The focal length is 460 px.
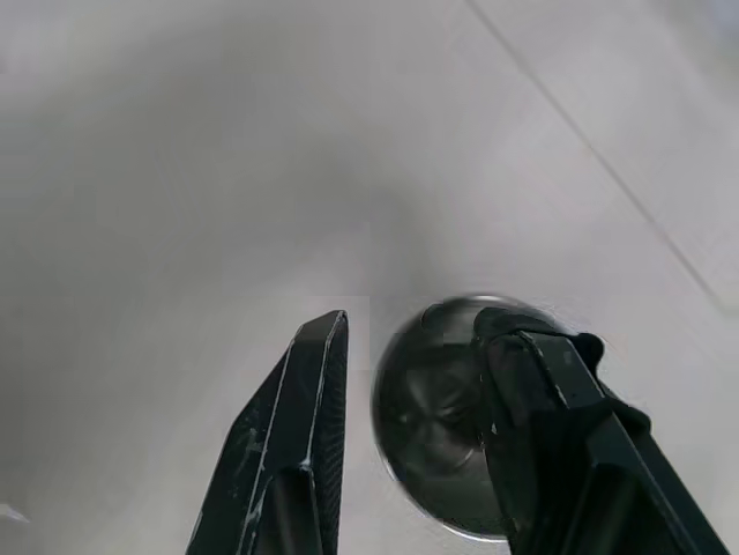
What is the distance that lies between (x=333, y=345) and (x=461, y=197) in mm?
165

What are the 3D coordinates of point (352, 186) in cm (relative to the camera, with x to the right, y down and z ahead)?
(-0.7, -4.3, 21.0)

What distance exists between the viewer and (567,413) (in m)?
0.06

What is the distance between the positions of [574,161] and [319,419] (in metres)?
0.24

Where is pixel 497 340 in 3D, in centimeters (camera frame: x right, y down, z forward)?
(2.3, 1.1, 8.2)

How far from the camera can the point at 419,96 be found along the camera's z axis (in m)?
0.23

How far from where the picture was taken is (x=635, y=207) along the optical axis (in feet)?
0.85

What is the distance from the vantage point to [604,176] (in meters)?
0.26

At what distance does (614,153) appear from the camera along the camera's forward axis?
264 millimetres

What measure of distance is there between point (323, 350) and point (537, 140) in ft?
0.72

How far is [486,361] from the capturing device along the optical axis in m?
0.08

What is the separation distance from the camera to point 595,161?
0.848ft

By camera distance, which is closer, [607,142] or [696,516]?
[696,516]

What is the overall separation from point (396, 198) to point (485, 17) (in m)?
0.13

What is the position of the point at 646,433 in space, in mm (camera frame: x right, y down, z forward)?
(39, 21, 63)

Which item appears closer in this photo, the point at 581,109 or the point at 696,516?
the point at 696,516

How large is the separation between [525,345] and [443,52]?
0.700 feet

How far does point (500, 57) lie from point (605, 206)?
103 millimetres

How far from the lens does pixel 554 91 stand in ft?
0.85

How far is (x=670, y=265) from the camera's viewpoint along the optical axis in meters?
0.26

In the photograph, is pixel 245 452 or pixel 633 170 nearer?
pixel 245 452
